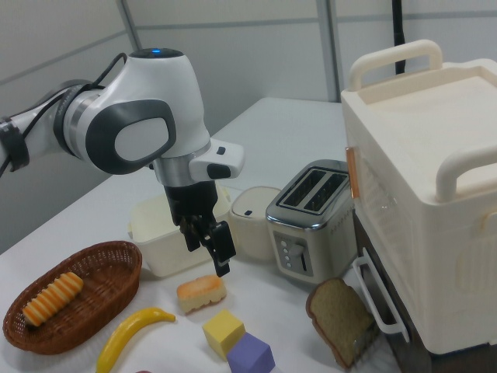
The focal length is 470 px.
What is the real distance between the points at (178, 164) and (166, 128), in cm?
6.9
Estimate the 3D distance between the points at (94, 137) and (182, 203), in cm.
17.8
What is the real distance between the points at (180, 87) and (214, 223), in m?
0.206
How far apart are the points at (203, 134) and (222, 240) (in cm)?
15.6
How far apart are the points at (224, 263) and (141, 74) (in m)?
0.309
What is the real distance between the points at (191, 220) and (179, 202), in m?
0.060
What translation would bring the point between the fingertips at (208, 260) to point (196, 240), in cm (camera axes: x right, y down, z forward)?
-2.2, -3.0, 2.7
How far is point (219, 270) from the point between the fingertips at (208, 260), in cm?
5.3
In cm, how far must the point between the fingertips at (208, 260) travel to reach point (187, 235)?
5.6
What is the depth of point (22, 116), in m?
0.591
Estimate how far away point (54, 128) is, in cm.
60.3
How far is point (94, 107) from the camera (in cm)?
54.7
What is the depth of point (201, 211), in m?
0.682
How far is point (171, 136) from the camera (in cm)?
58.8
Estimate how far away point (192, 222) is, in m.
0.709
